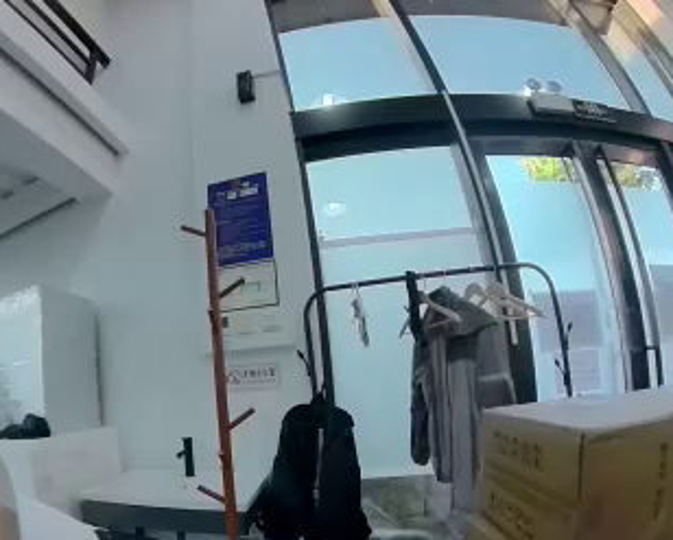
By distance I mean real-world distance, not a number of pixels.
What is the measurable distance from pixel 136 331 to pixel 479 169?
208.2 cm

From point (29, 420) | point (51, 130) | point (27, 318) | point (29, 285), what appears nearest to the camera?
point (29, 420)

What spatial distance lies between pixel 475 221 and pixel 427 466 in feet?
4.404

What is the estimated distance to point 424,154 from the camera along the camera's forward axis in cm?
218.0

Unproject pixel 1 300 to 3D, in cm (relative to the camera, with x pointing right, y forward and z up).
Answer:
(-151.8, 104.6, -2.4)

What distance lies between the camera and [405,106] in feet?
6.905

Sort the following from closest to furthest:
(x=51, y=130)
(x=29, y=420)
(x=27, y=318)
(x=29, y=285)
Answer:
1. (x=29, y=420)
2. (x=27, y=318)
3. (x=51, y=130)
4. (x=29, y=285)

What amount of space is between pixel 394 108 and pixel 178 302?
1703mm

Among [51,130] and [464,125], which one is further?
[464,125]

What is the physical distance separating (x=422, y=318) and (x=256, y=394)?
75.8 centimetres

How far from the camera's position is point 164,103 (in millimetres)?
1876

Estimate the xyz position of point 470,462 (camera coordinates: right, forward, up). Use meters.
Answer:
(0.535, 1.091, -0.661)

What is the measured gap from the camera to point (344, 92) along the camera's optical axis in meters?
2.190

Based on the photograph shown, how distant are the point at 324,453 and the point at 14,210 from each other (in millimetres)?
2438

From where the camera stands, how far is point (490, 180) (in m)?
1.995

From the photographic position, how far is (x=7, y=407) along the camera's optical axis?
0.871m

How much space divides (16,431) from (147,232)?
115.5 cm

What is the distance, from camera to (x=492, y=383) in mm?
1056

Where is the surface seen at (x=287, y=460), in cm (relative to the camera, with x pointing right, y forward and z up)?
(-15.1, 103.9, -67.1)

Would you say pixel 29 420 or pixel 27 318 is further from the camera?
pixel 27 318

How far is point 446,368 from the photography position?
127.5cm

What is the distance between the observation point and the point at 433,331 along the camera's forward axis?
1304 millimetres

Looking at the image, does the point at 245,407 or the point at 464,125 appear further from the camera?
the point at 464,125
